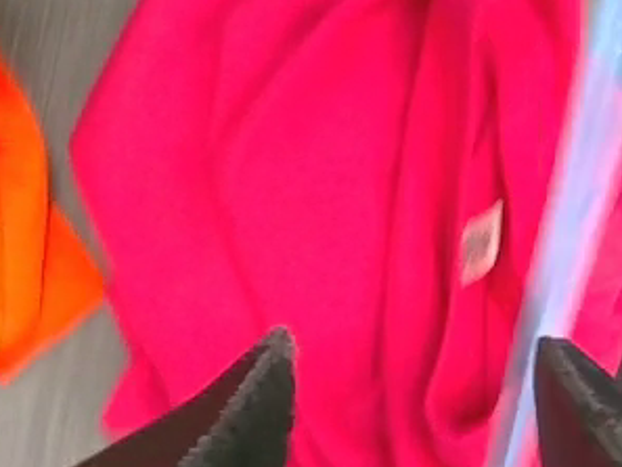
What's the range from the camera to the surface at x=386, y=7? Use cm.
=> 35.7 cm
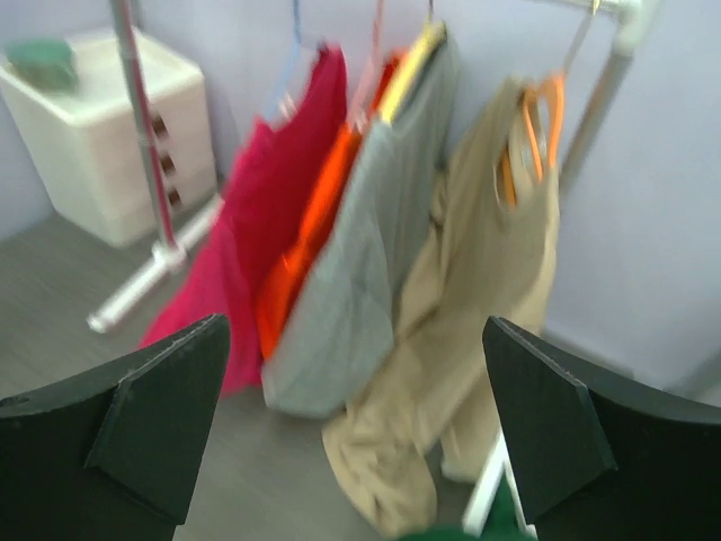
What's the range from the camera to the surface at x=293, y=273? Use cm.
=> 41.3 cm
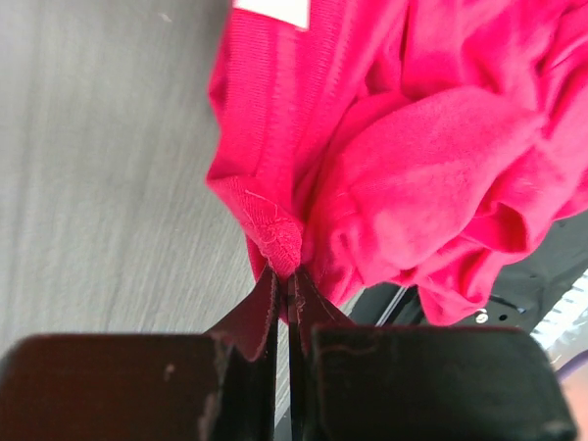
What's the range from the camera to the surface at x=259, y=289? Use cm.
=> 11.1 cm
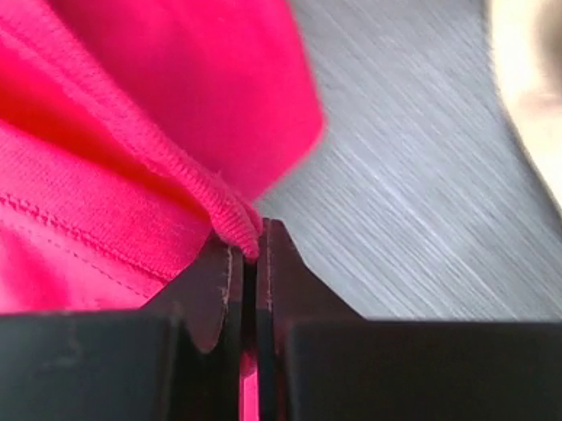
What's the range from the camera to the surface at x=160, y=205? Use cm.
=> 14.7 cm
